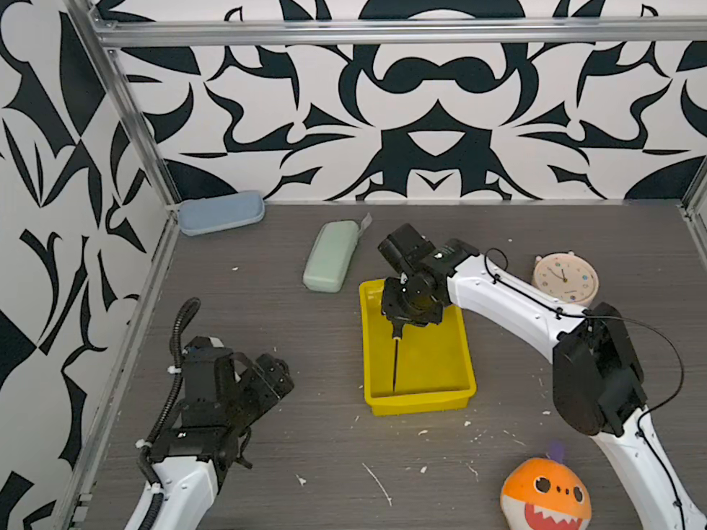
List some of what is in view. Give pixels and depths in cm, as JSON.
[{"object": "green zippered case", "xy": [329, 262], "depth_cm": 108.5}, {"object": "orange shark plush toy", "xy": [544, 497], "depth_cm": 75.1}]
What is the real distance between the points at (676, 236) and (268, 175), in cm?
91.9
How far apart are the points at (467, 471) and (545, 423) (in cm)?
15.6
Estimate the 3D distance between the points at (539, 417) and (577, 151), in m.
0.59
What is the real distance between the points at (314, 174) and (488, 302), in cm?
67.7
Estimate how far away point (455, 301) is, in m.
0.72
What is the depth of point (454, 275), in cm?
70.5
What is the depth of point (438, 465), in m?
0.87
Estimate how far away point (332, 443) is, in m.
0.89
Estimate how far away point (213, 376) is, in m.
0.65
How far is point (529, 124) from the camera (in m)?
1.13
